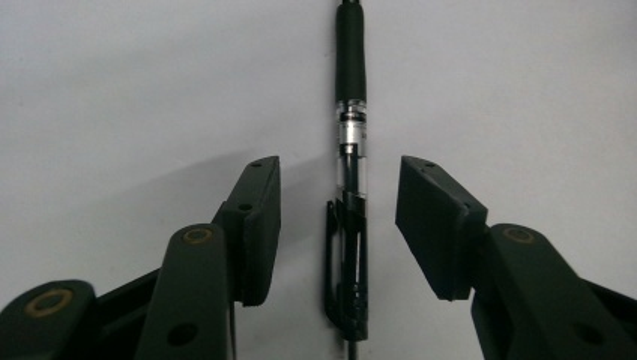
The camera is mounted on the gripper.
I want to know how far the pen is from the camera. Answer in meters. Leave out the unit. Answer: 0.121
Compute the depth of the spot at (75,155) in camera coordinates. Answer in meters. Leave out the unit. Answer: 0.110
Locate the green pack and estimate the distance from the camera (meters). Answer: not in view
